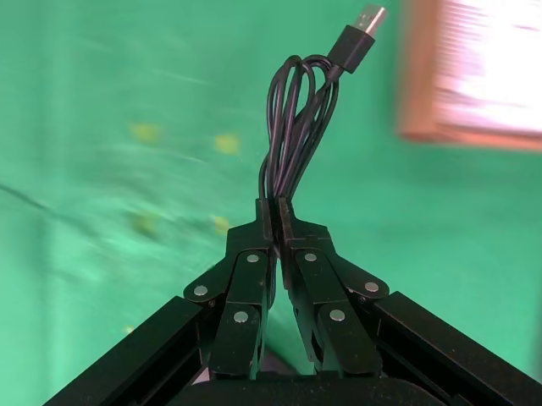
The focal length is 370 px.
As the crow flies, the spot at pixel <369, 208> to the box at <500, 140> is 0.131 m.
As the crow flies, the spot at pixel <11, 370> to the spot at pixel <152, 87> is 0.206 m.
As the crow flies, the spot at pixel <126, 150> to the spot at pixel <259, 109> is 0.094 m.
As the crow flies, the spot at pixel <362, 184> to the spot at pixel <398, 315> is 0.211 m.
